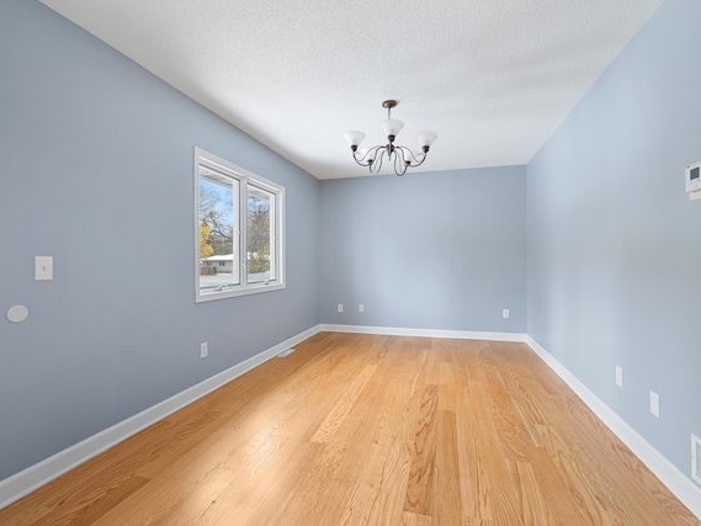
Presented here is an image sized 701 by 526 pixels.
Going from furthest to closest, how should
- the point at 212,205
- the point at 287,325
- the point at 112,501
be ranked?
the point at 287,325, the point at 212,205, the point at 112,501

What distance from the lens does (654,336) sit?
5.34 feet

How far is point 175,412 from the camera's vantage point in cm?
240

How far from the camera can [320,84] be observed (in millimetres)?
2350

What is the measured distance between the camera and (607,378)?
2124 mm

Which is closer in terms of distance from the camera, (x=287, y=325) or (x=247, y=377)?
(x=247, y=377)

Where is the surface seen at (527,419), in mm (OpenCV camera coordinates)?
(1279, 1122, 2201)

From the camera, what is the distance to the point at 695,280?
1.36m

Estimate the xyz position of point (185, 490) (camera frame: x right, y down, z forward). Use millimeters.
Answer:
(-814, 1130, 1569)

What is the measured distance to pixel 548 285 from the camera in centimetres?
340

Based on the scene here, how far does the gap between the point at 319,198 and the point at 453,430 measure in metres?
3.99

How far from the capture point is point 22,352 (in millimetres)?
1571

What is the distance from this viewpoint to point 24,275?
158 cm

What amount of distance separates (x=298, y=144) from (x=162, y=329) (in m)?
2.38

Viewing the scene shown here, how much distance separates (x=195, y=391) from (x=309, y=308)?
2366 mm

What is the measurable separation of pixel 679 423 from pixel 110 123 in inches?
138

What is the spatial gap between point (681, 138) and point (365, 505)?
2274 millimetres

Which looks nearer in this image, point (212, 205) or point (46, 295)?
point (46, 295)

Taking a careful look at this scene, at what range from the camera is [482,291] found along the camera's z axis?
14.7 feet

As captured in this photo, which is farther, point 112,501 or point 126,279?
point 126,279

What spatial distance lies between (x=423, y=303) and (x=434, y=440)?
287 centimetres

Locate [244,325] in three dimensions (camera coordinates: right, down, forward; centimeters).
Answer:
(-108, 64, 323)

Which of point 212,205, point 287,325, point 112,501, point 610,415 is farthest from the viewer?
point 287,325
